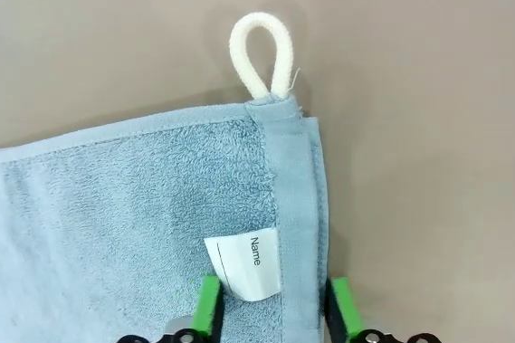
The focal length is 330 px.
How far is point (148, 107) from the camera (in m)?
0.135
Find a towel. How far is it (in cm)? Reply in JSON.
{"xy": [96, 218], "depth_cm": 15.1}
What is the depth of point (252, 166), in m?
0.131
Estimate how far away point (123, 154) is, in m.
0.139
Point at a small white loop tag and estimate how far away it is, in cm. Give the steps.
Location: (244, 259)
Edges: (216, 272), (278, 262)
Apparent size = sqrt((278 - 216)^2 + (272 - 262)^2) = 63 px
True size ≈ 2.7 cm
Distance = focal length * true size / apparent size = 330 * 2.7 / 63 = 14.1 cm
